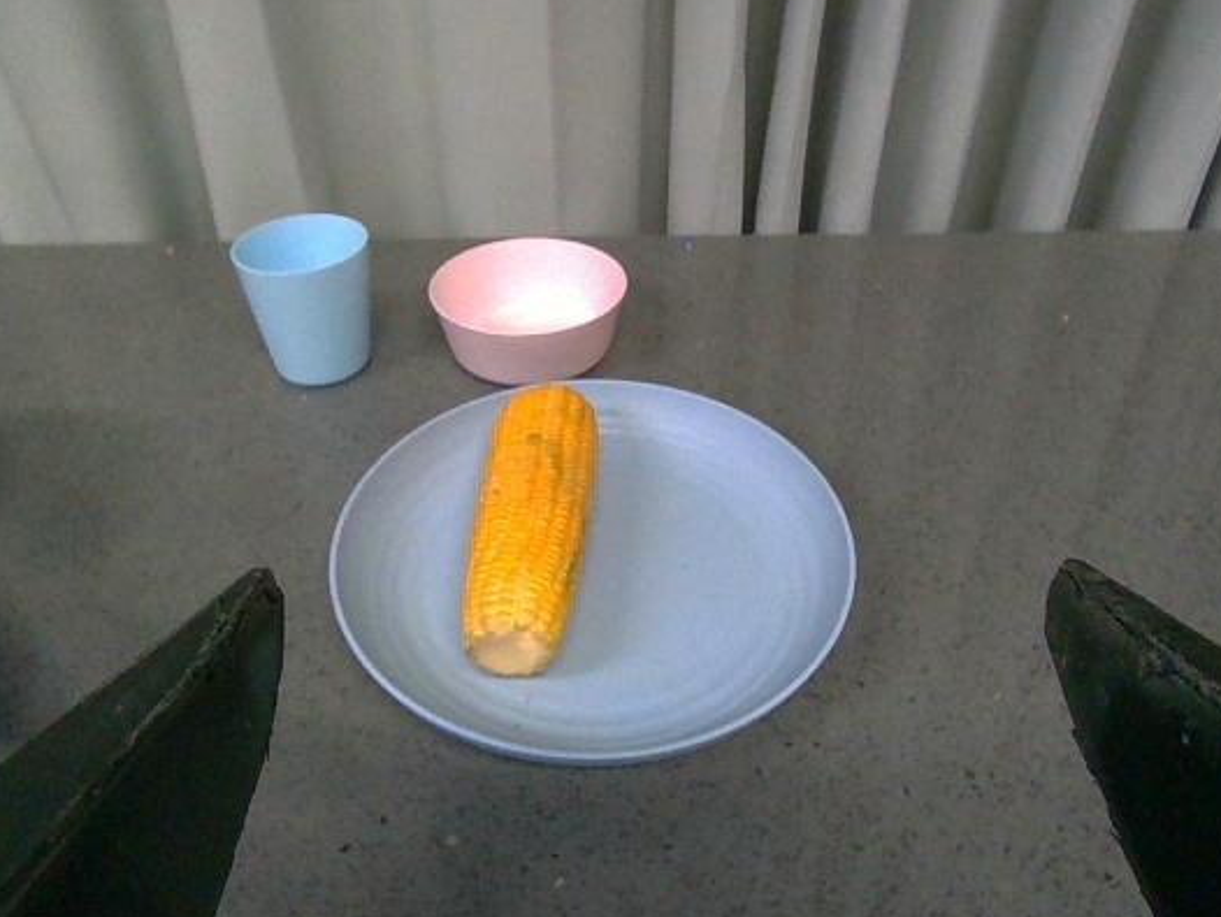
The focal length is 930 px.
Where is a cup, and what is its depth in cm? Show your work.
Pixel: (302, 244)
Edge pixels: (298, 214), (303, 384)
Apparent span = √((303 − 298)² + (384 − 214)²) = 170 px
True span ≈ 10.6 cm
Distance = focal length × true span ÷ apparent span = 930 × 10.6 ÷ 170 = 58.0 cm
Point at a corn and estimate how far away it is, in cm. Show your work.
Pixel: (535, 493)
Edge pixels: (477, 520), (585, 537)
Apparent span = √((585 − 477)² + (537 − 520)²) = 109 px
True span ≈ 4.6 cm
Distance = focal length × true span ÷ apparent span = 930 × 4.6 ÷ 109 = 39.2 cm
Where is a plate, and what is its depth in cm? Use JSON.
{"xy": [716, 581], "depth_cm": 40.8}
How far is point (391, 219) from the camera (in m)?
0.732
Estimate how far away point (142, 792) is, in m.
0.073
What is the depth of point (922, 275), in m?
0.664
